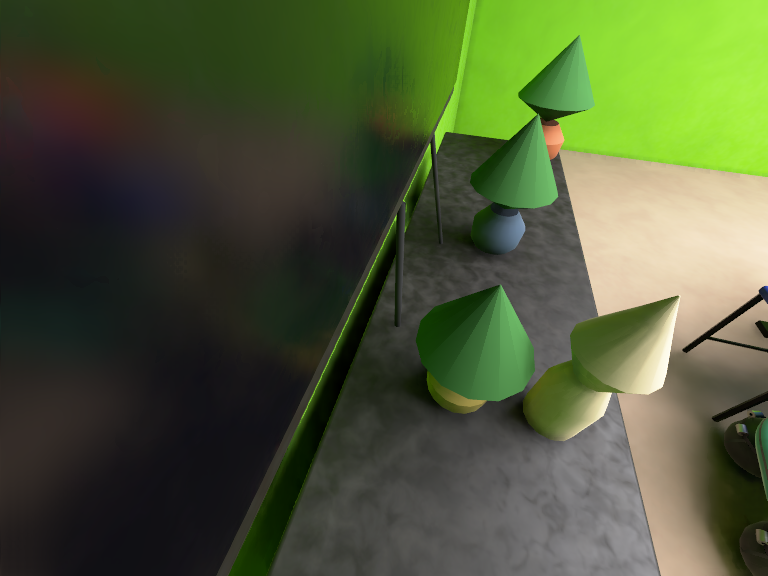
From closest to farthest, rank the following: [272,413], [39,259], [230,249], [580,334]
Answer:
[39,259] → [230,249] → [272,413] → [580,334]

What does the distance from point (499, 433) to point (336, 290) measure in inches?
18.77

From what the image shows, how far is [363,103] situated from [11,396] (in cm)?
22.4

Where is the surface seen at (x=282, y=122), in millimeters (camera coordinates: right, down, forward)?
(-43, -70, 130)

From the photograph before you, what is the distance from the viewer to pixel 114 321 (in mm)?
80

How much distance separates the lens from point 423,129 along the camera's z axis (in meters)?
0.49

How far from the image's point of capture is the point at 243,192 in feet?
0.38

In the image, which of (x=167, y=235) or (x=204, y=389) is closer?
(x=167, y=235)

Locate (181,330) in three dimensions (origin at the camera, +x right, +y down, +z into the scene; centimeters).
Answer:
(-6.8, 1.4, 10.2)

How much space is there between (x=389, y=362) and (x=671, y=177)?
354.0cm

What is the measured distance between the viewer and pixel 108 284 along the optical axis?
0.251 feet

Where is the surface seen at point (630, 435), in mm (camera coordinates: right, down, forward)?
(994, 595, 1234)

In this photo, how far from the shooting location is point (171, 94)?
81mm

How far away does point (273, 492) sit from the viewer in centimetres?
60.3

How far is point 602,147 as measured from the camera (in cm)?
301.8

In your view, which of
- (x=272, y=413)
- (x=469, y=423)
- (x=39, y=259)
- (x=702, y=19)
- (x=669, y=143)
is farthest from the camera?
(x=669, y=143)

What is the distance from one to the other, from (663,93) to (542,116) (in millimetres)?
2445

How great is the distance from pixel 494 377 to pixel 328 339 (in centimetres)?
27.5

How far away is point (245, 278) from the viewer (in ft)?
0.42

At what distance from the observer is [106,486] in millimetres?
88

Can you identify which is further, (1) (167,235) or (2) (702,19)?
(2) (702,19)

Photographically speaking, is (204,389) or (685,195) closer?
(204,389)

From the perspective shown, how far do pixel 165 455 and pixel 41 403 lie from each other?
0.05 m
